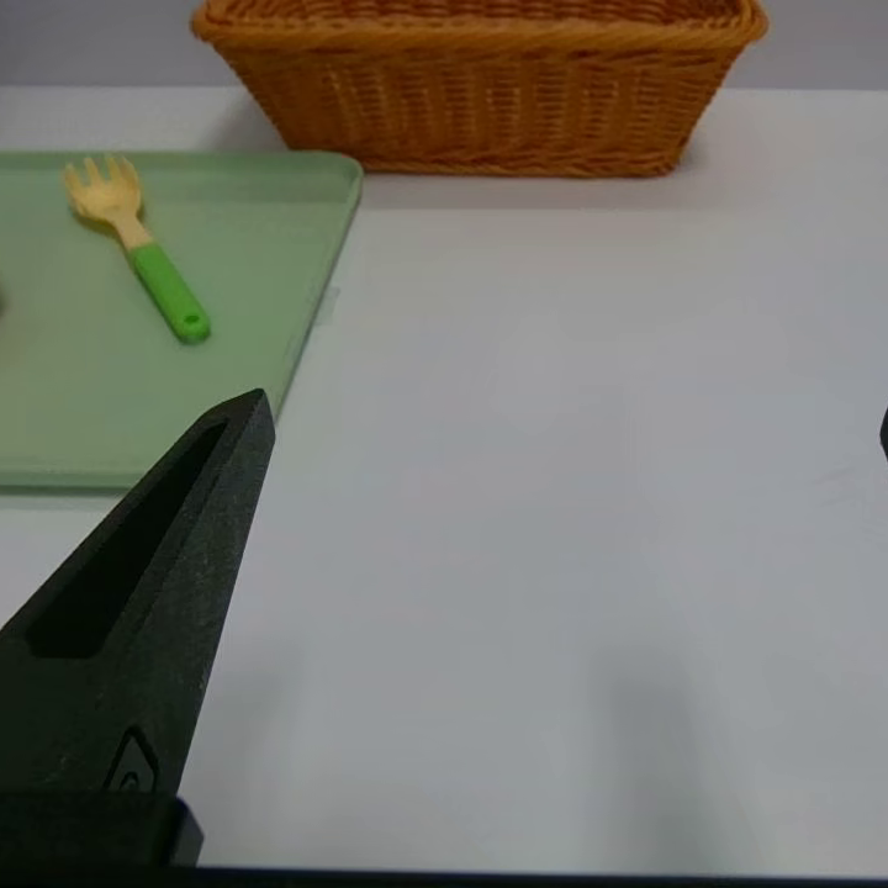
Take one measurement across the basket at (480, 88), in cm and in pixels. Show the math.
Real size: about 24.4 cm
Opposite edges: (248, 88), (715, 88)
Size in pixels = 715 - 248 = 467 px
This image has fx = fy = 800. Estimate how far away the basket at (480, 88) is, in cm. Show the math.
Depth = focal length * real size / size in pixels = 800 * 24.4 / 467 = 41.8 cm
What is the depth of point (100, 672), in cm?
7.0
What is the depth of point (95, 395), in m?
0.30
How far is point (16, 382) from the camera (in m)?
0.31
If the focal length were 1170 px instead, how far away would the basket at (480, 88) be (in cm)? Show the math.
Depth = focal length * real size / size in pixels = 1170 * 24.4 / 467 = 61.1 cm
